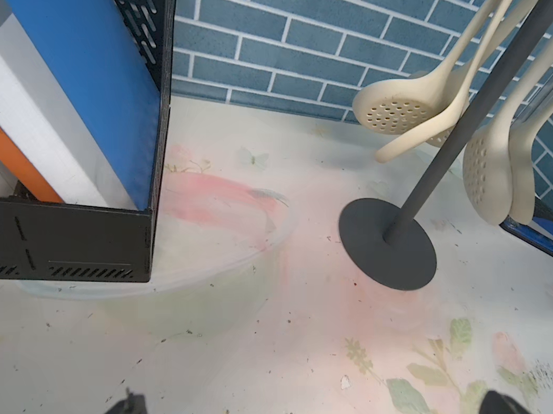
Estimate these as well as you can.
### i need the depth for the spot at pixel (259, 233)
About 0.408 metres

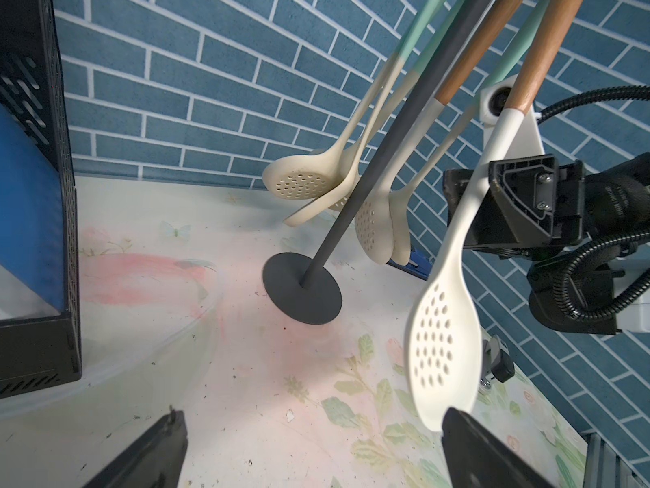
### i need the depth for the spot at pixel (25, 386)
About 0.197 metres

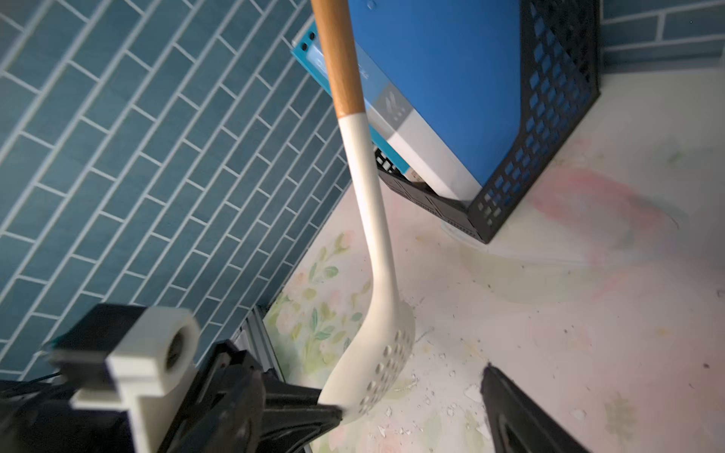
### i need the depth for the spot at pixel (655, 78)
About 0.339 metres

